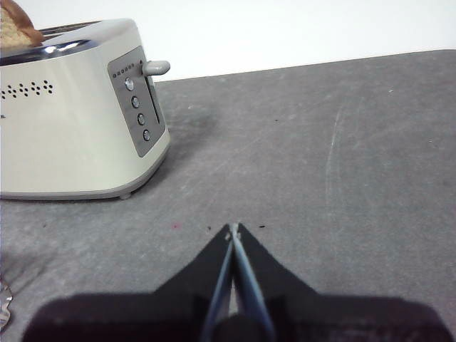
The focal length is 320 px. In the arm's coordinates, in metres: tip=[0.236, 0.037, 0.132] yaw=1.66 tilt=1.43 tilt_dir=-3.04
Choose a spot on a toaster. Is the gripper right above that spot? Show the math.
Toaster: at (72, 113)
Spot straight below the gripper: below the picture
Error right in the picture ≈ -0.160 m
Error up in the picture ≈ 0.211 m
Picture right, in the arm's axes = (cos(yaw), sin(yaw)) = (cos(1.66), sin(1.66)) = (-0.089, 0.996)
Picture up, in the arm's axes = (-sin(yaw), cos(yaw)) = (-0.996, -0.089)
Move = error right × picture right + error up × picture up = -0.160 × (-0.089, 0.996) + 0.211 × (-0.996, -0.089) = (-0.196, -0.178) m
Target = tip + move = (0.236, 0.037) + (-0.196, -0.178) = (0.040, -0.141) m
Length of the move = √((-0.196)² + (-0.178)²) = 0.265 m
Lined up (within 0.02 m)? 0.265 ≥ 0.02, so no
